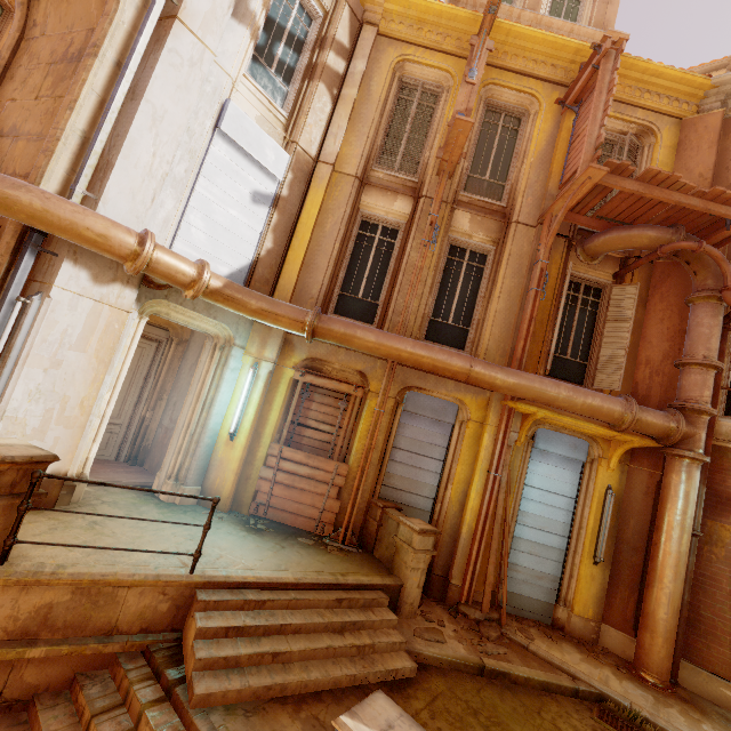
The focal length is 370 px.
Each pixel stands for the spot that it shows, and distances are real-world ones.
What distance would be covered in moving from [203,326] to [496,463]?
21.2ft

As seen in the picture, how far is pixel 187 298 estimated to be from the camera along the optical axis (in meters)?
6.16

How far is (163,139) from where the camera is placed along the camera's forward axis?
19.7ft

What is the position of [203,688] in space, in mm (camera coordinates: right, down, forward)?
(-1663, 3319, 3760)

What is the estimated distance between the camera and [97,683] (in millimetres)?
4012

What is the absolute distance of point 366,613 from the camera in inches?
218

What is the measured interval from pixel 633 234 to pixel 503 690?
8584 mm

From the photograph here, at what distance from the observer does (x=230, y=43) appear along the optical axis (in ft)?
22.1

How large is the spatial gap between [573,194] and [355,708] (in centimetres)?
863

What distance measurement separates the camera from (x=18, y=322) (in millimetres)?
4953

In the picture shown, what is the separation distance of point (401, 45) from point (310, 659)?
12659 millimetres

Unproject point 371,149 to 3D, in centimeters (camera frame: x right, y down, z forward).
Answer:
(15, -529, 894)

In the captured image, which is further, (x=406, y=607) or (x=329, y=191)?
(x=329, y=191)

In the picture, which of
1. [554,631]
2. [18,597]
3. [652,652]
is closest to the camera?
[18,597]

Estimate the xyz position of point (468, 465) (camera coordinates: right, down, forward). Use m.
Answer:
(2.20, 2.13, 7.77)

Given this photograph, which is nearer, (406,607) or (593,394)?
(406,607)

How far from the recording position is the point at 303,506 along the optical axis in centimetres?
752

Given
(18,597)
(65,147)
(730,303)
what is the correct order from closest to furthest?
1. (18,597)
2. (65,147)
3. (730,303)

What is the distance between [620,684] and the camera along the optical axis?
607 cm

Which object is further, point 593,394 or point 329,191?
point 329,191

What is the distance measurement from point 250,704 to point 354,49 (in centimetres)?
1271

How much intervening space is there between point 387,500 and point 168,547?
13.8ft

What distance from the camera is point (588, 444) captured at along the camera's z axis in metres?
8.06
